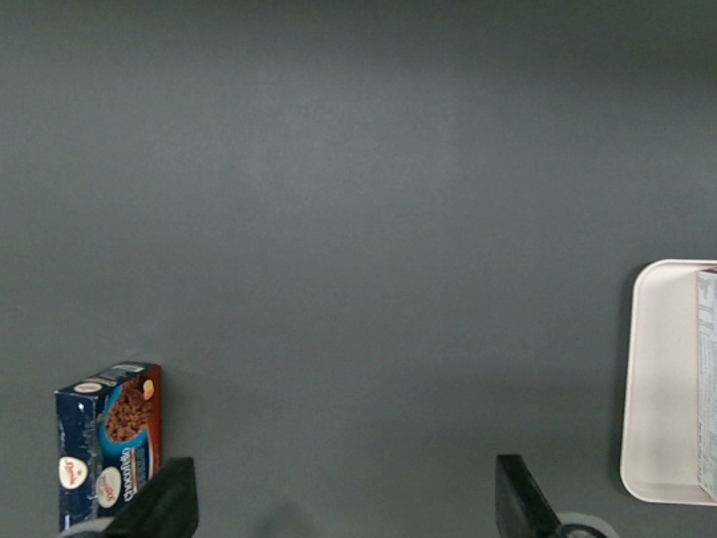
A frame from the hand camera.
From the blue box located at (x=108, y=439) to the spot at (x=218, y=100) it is 14.9 inches.
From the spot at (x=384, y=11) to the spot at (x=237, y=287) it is 13.3 inches.
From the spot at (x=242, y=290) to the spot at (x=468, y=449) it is 12.3 inches.
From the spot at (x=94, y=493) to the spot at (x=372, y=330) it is 12.8 inches.
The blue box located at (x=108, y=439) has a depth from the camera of 20.8 inches.
